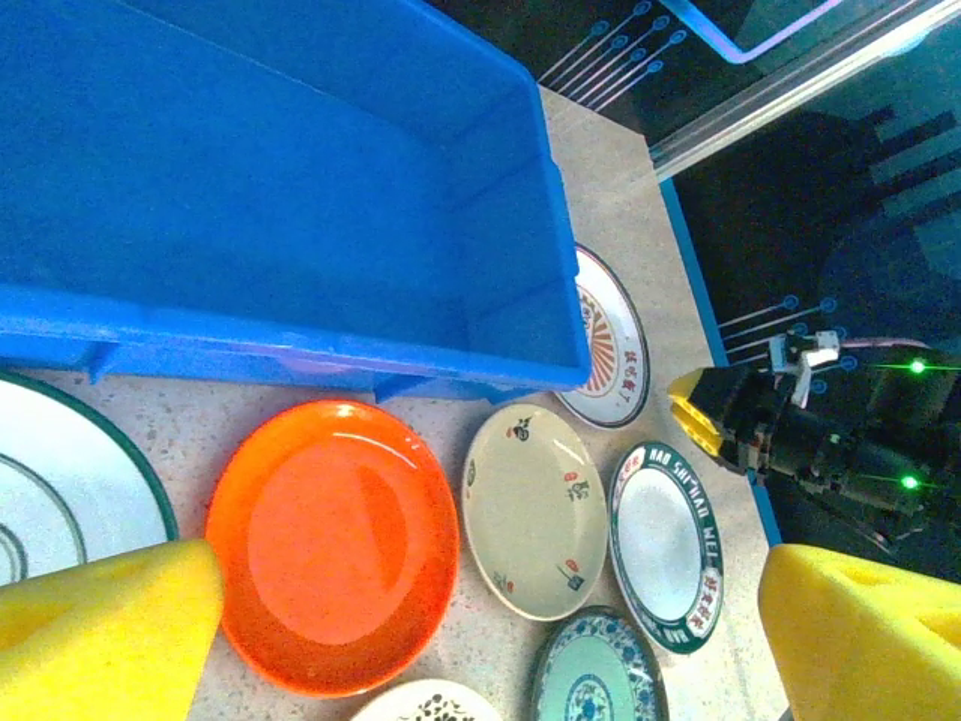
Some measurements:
Q: Because of the orange plate at (334, 543), which side of the frame is the safe lane, left or right?
A: right
Q: If the blue plastic bin at (302, 338) gets towed away from the middle of the image, which side goes first, left or right?
A: left
